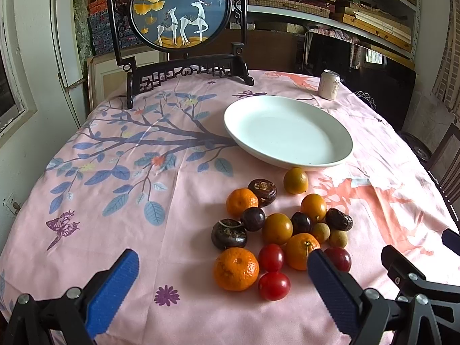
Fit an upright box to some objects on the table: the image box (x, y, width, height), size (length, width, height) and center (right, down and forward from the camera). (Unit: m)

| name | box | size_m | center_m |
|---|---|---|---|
| red cherry tomato | [258, 272, 33, 29] | [0.029, 0.028, 0.024] | [0.043, 0.113, 0.179] |
| red cherry tomato | [258, 244, 27, 28] | [0.027, 0.026, 0.022] | [0.043, 0.093, 0.203] |
| yellow-orange round fruit | [262, 213, 31, 32] | [0.033, 0.029, 0.028] | [0.054, 0.068, 0.225] |
| yellow-orange round fruit | [300, 193, 27, 30] | [0.034, 0.029, 0.028] | [0.108, 0.049, 0.248] |

